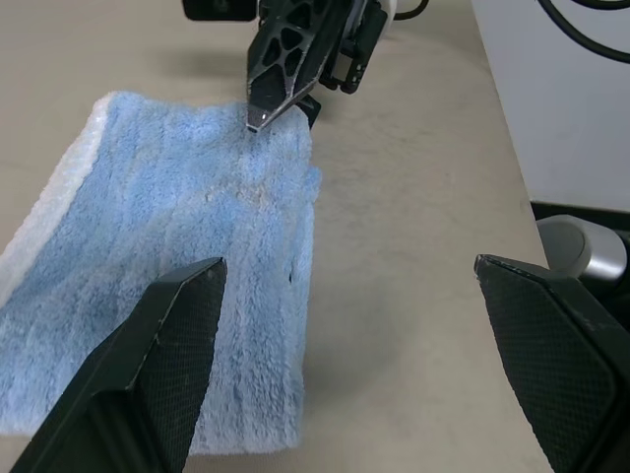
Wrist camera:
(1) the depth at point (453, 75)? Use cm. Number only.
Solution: 28.4
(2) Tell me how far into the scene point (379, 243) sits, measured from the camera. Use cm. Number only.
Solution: 19.1
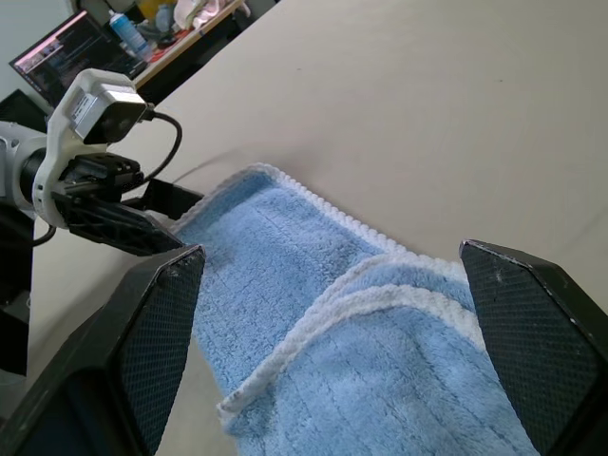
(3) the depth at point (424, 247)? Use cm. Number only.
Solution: 18.2
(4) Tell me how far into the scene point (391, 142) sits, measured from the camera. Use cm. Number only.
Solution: 24.8
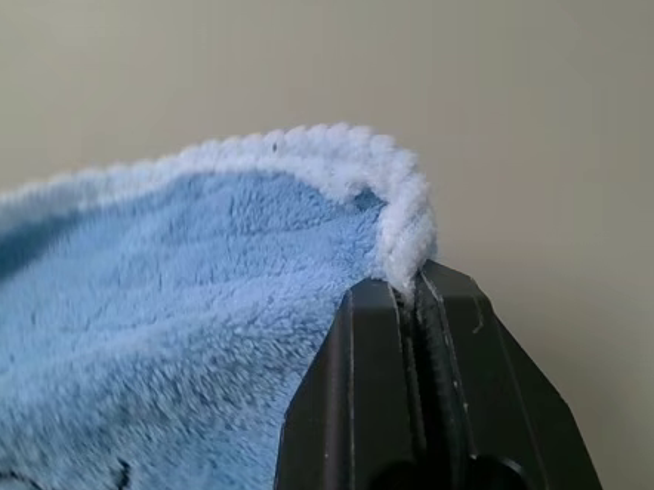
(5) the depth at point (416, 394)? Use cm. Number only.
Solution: 7.2
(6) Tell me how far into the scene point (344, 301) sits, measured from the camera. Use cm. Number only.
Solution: 8.1
